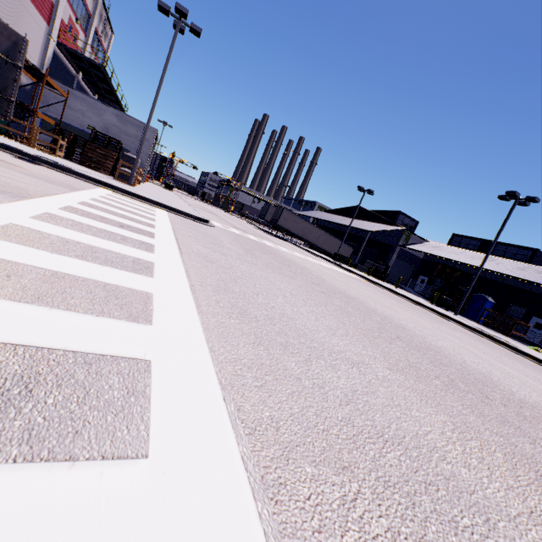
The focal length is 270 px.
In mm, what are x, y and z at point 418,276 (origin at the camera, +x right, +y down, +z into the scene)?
(22835, 851, 41875)

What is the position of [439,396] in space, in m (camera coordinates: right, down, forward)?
(2.36, 1.76, 3.79)

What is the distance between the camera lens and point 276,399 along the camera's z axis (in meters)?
2.25

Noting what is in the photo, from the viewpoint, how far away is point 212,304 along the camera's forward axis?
12.3ft

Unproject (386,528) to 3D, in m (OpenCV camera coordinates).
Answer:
(0.64, 1.43, 1.51)

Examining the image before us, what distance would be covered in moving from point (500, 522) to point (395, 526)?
1.01 m

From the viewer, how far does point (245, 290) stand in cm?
508

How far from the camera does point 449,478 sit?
2139 millimetres

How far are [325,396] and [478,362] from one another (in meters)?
7.38

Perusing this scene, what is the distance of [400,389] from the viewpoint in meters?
3.47

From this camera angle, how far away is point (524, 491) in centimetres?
238

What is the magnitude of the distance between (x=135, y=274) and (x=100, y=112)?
24.9m

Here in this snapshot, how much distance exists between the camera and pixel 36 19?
57.0ft

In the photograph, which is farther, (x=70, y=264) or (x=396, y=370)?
(x=396, y=370)

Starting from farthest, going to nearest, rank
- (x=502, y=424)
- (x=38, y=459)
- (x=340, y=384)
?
(x=502, y=424) > (x=340, y=384) > (x=38, y=459)

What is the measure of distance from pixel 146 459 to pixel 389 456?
5.93 feet

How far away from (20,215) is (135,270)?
2130 mm

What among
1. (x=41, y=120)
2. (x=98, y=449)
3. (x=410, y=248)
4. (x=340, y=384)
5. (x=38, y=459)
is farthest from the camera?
(x=410, y=248)

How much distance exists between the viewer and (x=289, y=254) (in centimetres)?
1814

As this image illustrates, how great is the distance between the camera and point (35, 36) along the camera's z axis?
1775 cm

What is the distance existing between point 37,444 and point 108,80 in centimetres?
3242

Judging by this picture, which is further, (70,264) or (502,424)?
(502,424)

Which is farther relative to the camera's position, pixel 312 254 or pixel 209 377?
pixel 312 254
